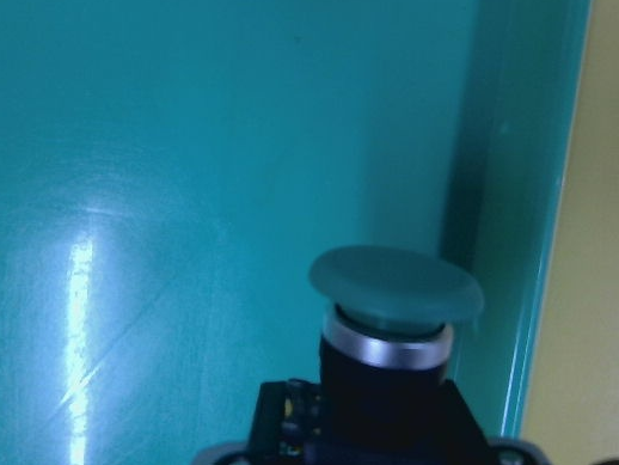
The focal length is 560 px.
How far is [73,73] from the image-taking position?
0.219m

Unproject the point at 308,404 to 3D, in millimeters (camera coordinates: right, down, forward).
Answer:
(0, 43, 142)

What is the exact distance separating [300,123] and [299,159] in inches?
0.57

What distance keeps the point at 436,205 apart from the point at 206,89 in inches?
4.15

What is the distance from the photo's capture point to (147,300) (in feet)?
0.758

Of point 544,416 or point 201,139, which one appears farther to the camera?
point 544,416

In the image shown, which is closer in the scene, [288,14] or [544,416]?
[288,14]

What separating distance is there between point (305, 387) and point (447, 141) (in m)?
0.126

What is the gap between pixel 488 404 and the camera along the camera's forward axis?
0.219 metres

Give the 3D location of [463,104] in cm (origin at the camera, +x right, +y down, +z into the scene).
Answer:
(6.3, -5.2, 22.6)

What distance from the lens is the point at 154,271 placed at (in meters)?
0.230

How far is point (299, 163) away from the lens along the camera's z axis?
0.227m

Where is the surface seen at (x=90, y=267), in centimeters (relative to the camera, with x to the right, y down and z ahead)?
(-8.9, 1.4, 22.9)

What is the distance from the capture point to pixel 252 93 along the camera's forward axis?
22.3cm

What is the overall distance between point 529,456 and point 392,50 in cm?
16.2

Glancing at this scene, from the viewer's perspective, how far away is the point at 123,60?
21.9cm

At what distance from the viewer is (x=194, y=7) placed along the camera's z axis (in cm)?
21.8

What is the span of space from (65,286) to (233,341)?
0.072m

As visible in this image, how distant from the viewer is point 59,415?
0.771ft
